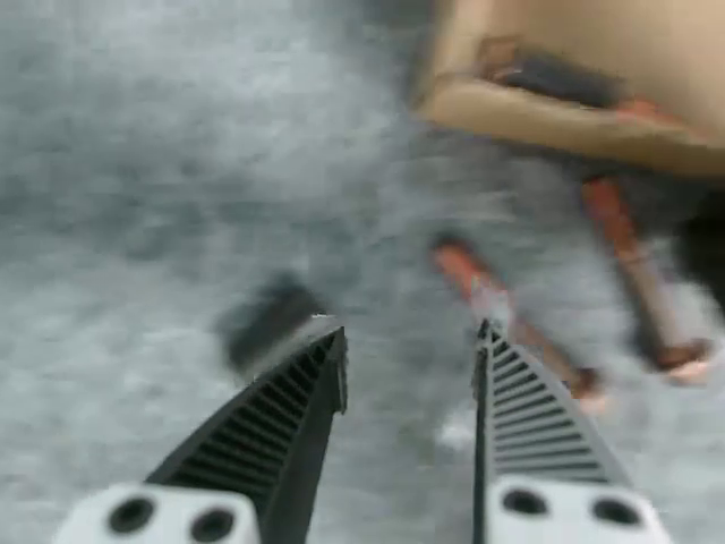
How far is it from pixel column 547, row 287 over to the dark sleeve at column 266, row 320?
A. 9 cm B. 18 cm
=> A.
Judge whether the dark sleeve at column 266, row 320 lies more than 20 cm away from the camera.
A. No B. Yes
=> A.
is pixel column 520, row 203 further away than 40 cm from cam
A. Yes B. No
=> B.
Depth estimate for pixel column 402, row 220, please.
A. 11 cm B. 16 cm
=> B.
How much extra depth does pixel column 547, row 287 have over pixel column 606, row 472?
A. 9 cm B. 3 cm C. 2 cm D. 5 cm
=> A.
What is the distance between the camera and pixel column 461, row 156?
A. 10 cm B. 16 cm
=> B.
